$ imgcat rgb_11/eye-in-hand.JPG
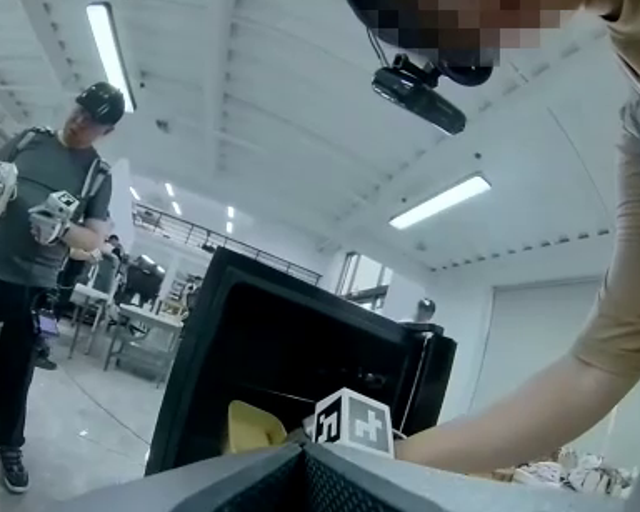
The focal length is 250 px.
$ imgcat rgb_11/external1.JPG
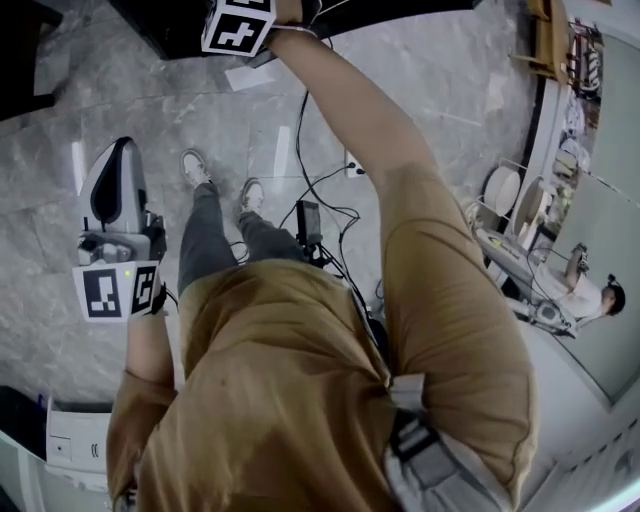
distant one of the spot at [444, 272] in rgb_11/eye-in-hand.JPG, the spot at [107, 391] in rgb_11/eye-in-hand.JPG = spot at [444, 272] in rgb_11/eye-in-hand.JPG
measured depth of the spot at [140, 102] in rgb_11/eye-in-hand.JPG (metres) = 2.44
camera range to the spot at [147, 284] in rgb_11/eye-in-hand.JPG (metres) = 3.26
